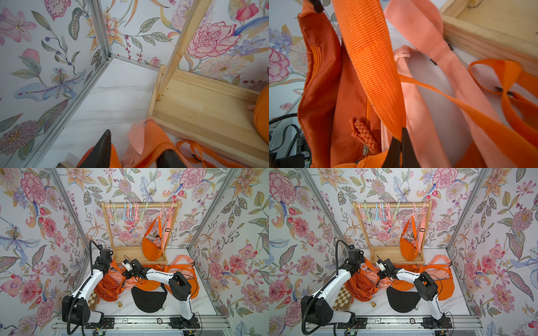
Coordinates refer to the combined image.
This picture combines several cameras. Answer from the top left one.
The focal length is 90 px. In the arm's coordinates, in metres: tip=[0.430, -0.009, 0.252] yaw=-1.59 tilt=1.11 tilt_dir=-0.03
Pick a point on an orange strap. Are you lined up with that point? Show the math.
Orange strap: pixel (154, 139)
Where the gripper would land, going straight down: (131, 150)
Error right in the picture ≈ 0.016 m
Error up in the picture ≈ -0.007 m (as if seen from straight overhead; perspective puts the point's pixel above the landing spot)
Picture right, in the arm's axes = (cos(yaw), sin(yaw)) = (cos(-1.59), sin(-1.59)) = (-0.019, -1.000)
Picture up, in the arm's axes = (-sin(yaw), cos(yaw)) = (1.000, -0.019)
Move = error right × picture right + error up × picture up = 0.016 × (-0.019, -1.000) + (-0.007) × (1.000, -0.019) = (-0.007, -0.016) m
New position = tip + move = (0.430, -0.009) + (-0.007, -0.016) = (0.423, -0.025) m
Distance to move = √((-0.007)² + (-0.016)²) = 0.017 m
Lined up (within 0.02 m)? 0.017 < 0.02, so yes
